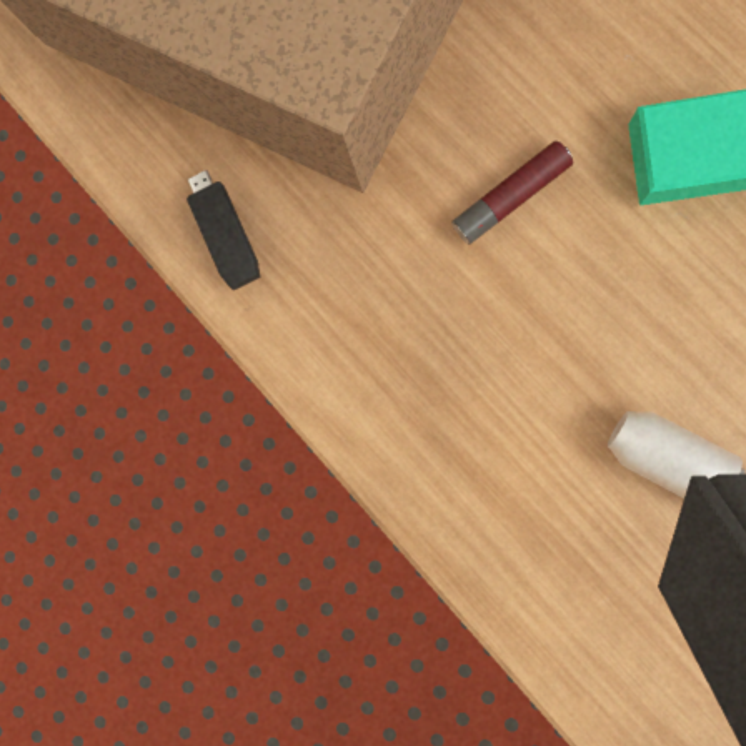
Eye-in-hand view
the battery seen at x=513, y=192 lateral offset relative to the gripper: 75 millimeters to the right.
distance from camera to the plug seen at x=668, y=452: 266 millimeters.
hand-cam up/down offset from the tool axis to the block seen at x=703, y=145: 1 millimeter up.
